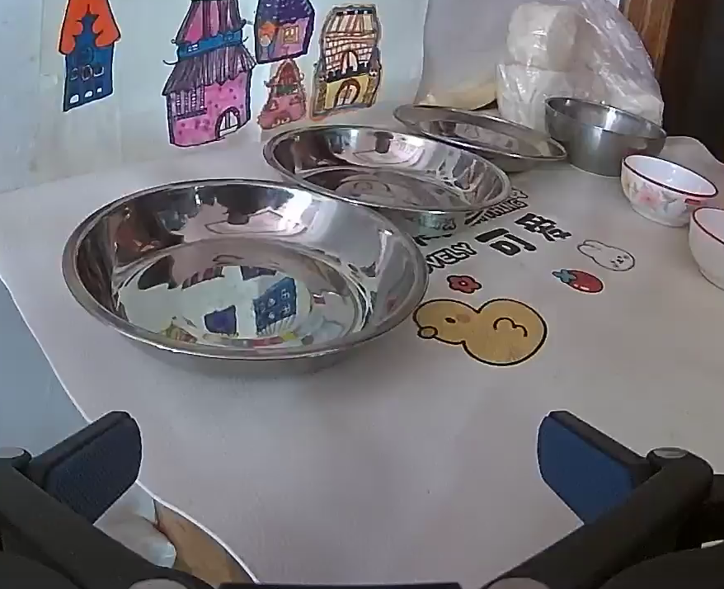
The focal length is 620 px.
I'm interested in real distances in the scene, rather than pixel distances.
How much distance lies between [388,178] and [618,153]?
0.240m

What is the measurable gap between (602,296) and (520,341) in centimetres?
8.5

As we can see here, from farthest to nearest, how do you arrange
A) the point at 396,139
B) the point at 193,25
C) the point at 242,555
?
the point at 396,139, the point at 193,25, the point at 242,555

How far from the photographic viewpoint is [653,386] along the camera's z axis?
0.278m

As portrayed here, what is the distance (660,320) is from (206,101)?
350 mm

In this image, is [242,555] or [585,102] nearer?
[242,555]

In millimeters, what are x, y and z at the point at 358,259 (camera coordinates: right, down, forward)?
(-2, -18, 317)

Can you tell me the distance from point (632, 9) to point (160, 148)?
657mm

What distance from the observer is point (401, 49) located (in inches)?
22.19

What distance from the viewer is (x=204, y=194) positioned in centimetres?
32.3

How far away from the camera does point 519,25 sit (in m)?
0.594

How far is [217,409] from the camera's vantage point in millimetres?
230

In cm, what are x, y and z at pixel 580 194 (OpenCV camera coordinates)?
(18.6, -8.4, 49.7)

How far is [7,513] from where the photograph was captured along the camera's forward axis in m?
0.070

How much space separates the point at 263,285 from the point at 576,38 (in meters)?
0.480

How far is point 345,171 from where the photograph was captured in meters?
0.427

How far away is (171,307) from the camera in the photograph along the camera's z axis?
27.8 centimetres

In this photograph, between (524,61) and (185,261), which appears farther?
(524,61)

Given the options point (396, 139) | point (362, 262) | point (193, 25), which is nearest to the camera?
point (362, 262)

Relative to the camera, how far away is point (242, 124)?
473mm

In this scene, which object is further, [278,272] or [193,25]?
[193,25]

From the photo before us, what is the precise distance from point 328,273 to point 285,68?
0.788ft

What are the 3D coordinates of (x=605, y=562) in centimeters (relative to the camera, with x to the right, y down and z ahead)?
(3.0, 3.3, 6.6)
